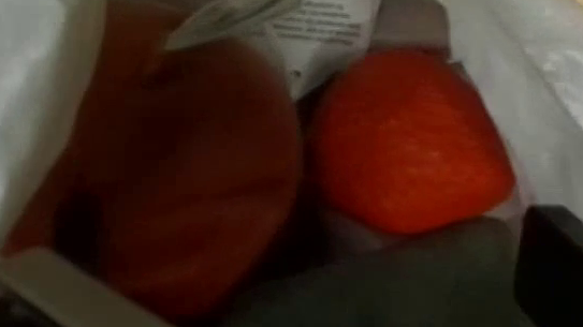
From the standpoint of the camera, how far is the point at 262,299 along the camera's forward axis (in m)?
0.149

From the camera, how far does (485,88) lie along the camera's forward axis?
0.596 feet

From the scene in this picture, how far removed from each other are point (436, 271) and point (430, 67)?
48 mm

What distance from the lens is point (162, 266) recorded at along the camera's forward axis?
14.2 centimetres

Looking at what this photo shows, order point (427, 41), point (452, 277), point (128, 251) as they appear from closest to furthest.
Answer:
1. point (128, 251)
2. point (452, 277)
3. point (427, 41)

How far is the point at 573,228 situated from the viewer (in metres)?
0.159

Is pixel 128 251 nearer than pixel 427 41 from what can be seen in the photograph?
Yes

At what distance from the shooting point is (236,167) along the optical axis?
0.502 ft

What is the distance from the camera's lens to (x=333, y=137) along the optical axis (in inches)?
7.08

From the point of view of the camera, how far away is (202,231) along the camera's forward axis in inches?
5.77

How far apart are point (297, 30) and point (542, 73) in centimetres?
5.5

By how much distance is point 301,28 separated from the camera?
193mm

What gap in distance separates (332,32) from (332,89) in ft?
0.052

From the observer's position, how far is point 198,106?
0.158m

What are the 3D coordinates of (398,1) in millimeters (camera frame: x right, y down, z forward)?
(25, -39, 195)

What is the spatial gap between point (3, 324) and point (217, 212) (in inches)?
2.04

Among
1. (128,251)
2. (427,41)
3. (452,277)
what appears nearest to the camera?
(128,251)

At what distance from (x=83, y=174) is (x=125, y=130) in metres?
0.013

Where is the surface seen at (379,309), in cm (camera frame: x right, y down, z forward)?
(1.6, 2.7, 15.5)

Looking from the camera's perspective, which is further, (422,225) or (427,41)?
(427,41)

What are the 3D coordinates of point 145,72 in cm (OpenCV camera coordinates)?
(-3.0, -1.9, 15.9)

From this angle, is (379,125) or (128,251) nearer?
(128,251)
